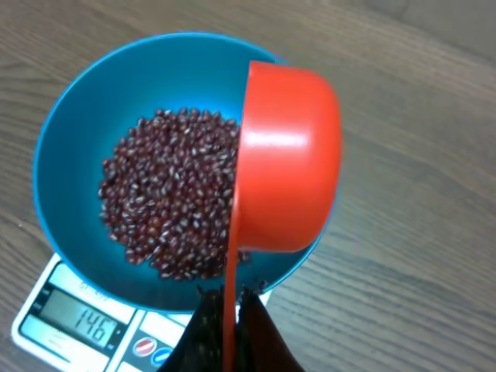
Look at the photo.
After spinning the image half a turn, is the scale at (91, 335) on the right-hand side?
yes

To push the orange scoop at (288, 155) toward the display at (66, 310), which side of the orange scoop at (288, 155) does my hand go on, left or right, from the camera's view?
right

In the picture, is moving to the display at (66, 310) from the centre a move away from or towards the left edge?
towards

